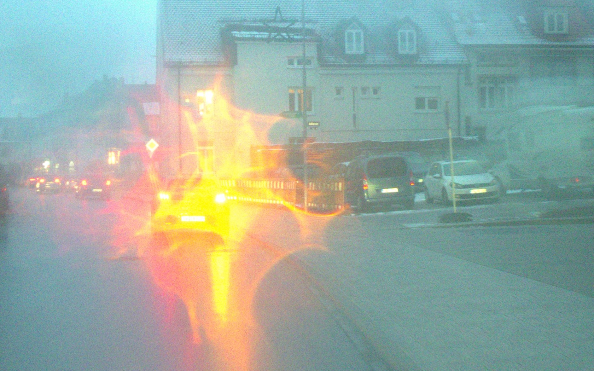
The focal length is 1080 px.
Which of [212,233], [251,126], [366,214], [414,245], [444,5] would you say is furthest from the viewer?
[444,5]

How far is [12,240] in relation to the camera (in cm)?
3196

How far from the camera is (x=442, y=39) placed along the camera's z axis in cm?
5857

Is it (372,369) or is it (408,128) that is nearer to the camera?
(372,369)

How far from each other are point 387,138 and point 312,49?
6093 millimetres

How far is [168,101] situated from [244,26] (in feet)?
30.8

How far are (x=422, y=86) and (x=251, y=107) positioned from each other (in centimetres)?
928

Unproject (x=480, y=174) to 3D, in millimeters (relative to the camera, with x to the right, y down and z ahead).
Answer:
(5736, -358, 33873)

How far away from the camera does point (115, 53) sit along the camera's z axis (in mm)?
64233

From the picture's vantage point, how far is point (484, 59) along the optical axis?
2342 inches

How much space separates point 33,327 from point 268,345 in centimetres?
242

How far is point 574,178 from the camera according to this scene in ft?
108

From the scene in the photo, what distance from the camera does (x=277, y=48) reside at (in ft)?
182

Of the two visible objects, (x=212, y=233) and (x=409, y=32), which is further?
(x=409, y=32)

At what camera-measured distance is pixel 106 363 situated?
8.61 m

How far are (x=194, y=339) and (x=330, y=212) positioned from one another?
24067 mm

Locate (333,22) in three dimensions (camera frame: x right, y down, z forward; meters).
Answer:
(1.95, -8.76, 58.52)

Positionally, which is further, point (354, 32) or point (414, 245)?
point (354, 32)

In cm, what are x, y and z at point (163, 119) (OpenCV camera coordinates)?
(-802, -394, 6498)

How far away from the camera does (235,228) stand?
77.1 feet

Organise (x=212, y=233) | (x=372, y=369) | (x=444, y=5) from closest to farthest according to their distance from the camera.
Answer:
(x=372, y=369) → (x=212, y=233) → (x=444, y=5)

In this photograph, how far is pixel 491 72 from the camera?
59.6m

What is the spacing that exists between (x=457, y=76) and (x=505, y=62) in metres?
3.94
